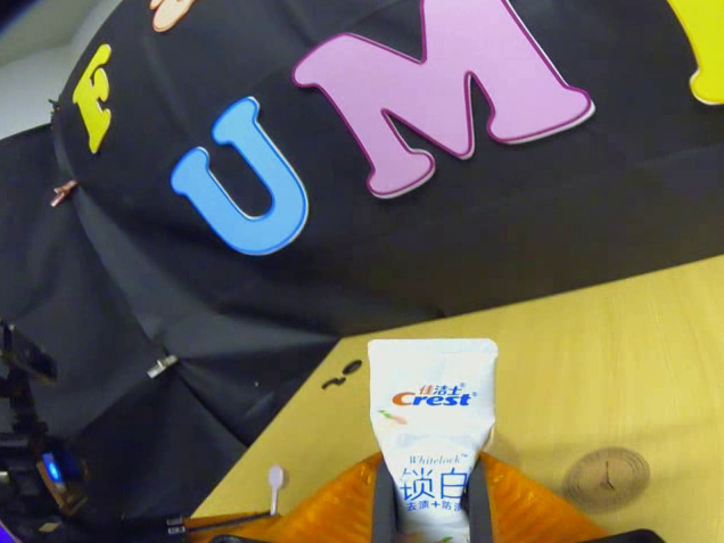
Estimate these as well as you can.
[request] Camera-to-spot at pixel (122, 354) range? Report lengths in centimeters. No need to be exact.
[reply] 90
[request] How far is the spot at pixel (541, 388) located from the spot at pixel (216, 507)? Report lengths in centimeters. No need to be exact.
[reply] 69
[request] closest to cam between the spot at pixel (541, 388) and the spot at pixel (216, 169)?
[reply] spot at pixel (541, 388)
